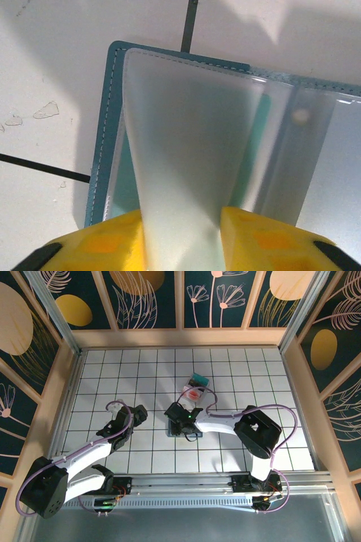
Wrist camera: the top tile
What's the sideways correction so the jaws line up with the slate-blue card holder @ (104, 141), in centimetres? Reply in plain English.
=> For the fingers to line up with the slate-blue card holder @ (104, 141), the hand should shift 3.8 cm left.
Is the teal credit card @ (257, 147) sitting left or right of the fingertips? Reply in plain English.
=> In this image, the teal credit card @ (257, 147) sits on the gripper's right.
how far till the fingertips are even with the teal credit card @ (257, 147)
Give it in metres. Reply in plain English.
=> To be level with the teal credit card @ (257, 147), the gripper must still advance 0.014 m.
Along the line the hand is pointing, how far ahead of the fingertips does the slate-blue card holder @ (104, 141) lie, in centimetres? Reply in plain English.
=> The fingertips would draw level with the slate-blue card holder @ (104, 141) after a forward move of 2.6 cm.
